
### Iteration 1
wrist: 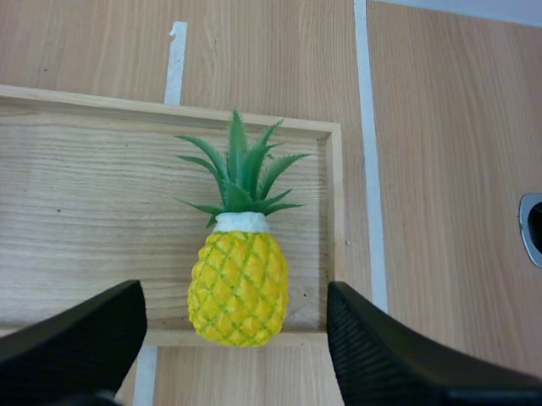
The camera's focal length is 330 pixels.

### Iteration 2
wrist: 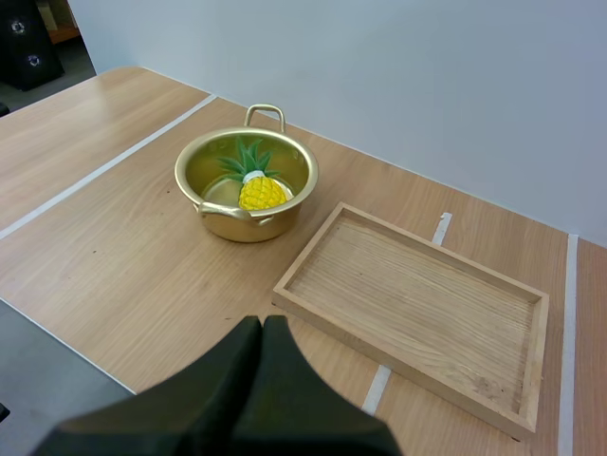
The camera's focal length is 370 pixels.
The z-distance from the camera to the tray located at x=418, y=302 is 39.7 centimeters.
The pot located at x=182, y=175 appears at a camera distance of 41.5 centimeters.
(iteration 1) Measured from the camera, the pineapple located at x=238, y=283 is 16.8 centimeters away.
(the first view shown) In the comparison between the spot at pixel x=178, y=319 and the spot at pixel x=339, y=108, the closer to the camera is the spot at pixel x=178, y=319.
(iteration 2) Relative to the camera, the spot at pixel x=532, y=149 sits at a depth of 45.7 centimeters.
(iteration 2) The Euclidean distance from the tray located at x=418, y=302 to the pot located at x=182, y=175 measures 29.7 centimeters.
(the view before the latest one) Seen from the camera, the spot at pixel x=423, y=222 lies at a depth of 26.8 centimeters.
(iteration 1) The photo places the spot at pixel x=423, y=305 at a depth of 25.1 centimeters.
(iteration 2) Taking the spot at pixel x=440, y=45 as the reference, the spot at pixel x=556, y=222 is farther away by 6.9 centimeters.
